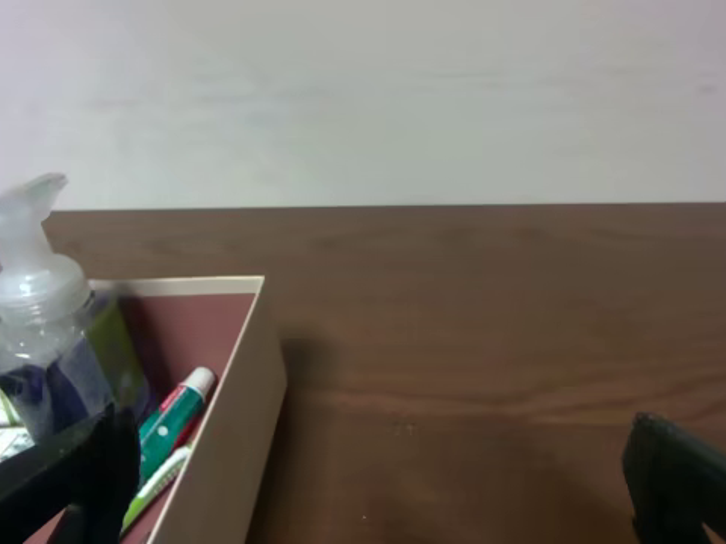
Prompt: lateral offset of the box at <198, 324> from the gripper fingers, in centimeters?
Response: For the box at <198, 324>: 12.2 centimeters left.

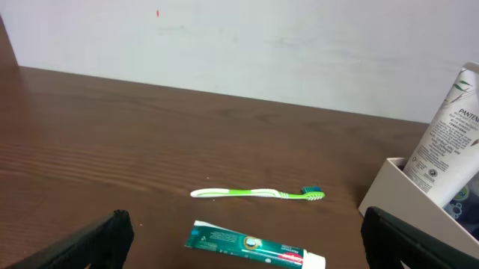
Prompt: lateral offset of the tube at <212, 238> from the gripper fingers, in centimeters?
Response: For the tube at <212, 238>: 3.1 centimeters left.

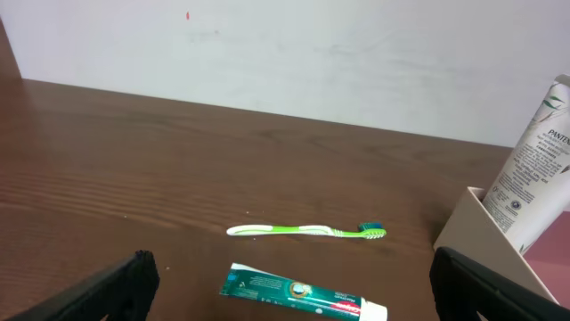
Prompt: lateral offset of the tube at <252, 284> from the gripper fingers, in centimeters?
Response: For the tube at <252, 284>: 3.1 centimeters left.

